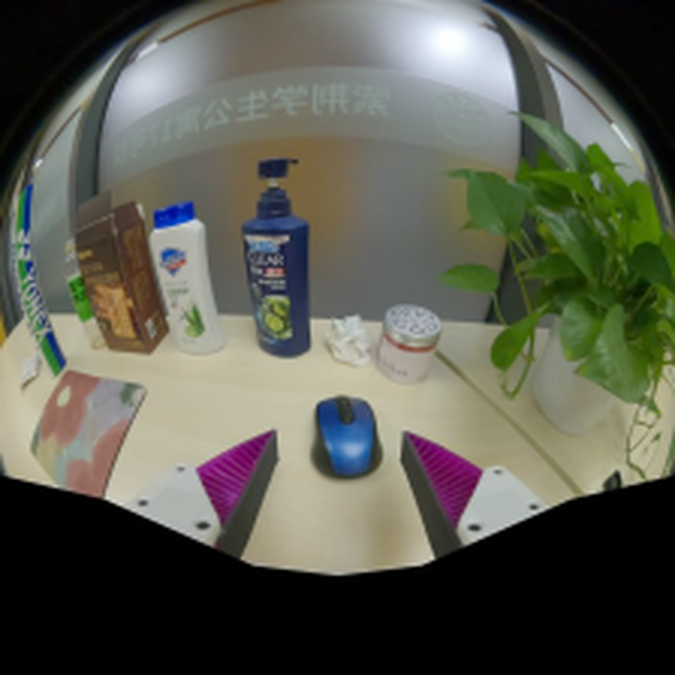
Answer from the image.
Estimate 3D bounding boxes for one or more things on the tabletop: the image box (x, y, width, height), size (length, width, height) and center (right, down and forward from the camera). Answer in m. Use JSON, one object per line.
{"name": "blue computer mouse", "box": [313, 395, 70, 84], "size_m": [0.074, 0.055, 0.039], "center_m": [0.008, 0.092, 0.222]}

